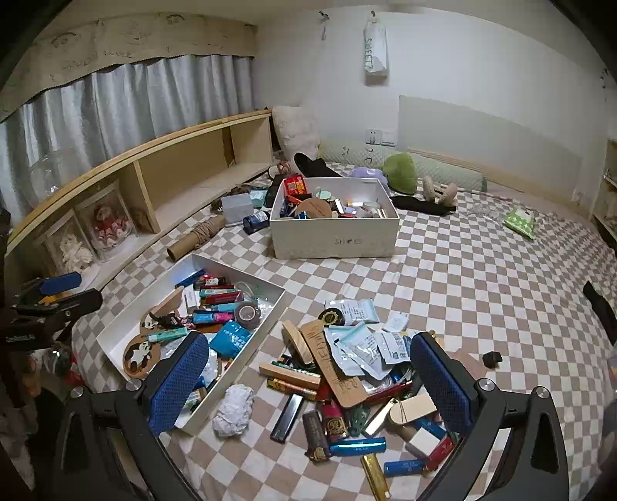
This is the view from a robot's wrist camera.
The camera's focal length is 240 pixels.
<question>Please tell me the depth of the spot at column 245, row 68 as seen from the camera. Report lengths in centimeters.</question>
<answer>~104.6 centimeters</answer>
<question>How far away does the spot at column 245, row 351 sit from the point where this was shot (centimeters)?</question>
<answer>~34.5 centimeters</answer>
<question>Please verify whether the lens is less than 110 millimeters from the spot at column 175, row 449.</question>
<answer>no</answer>
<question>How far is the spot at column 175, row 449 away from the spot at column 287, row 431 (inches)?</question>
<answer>~7.1 inches</answer>
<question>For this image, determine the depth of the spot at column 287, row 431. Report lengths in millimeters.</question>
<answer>~274 millimeters</answer>
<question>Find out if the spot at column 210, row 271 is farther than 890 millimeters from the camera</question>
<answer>no</answer>
